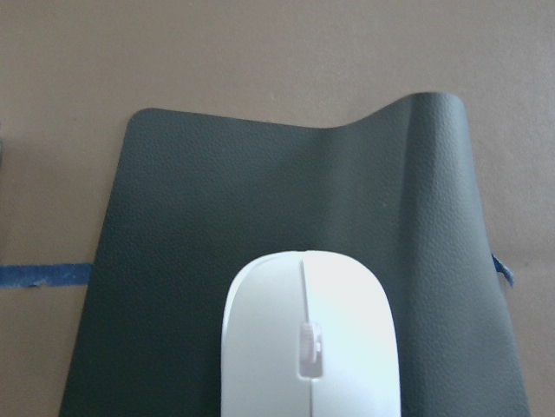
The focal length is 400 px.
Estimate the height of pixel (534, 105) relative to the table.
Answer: Around 0mm.
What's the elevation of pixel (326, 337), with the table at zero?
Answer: Around 55mm.
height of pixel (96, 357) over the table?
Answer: Around 0mm.
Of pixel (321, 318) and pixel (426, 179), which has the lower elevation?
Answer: Pixel (426, 179).
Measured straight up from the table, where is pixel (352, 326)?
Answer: Around 53mm.
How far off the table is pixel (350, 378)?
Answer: Around 53mm.
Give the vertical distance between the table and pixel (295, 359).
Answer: Around 54mm.
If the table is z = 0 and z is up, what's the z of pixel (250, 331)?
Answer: Around 47mm.
